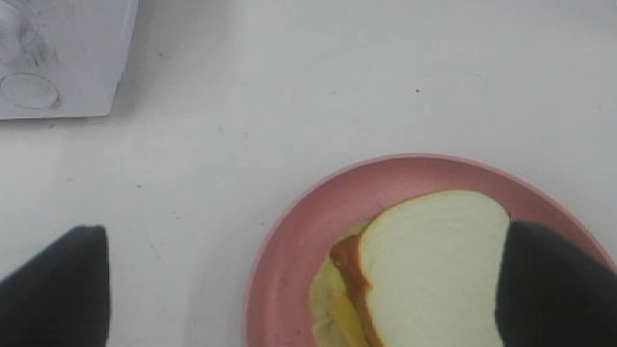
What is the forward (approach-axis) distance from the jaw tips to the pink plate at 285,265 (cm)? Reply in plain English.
For the fingertips to be even with the pink plate at 285,265, the arm must advance 22.6 cm.
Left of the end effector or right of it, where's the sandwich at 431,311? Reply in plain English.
Measured against the claw, the sandwich at 431,311 lies right.
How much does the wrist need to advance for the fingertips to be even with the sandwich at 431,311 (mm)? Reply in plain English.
In the gripper's forward direction, the gap from the tips to the sandwich at 431,311 measures 167 mm.
